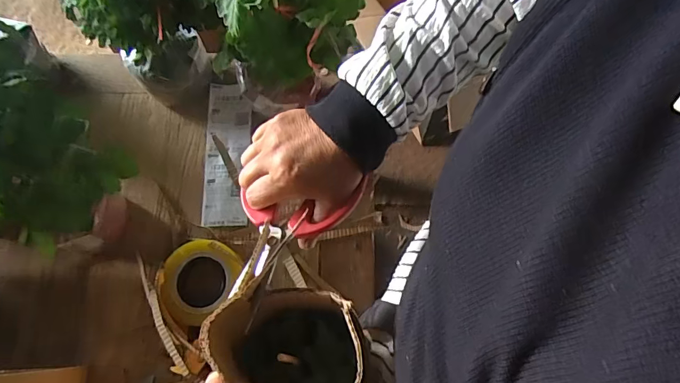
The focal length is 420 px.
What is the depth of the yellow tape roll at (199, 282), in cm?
62.9
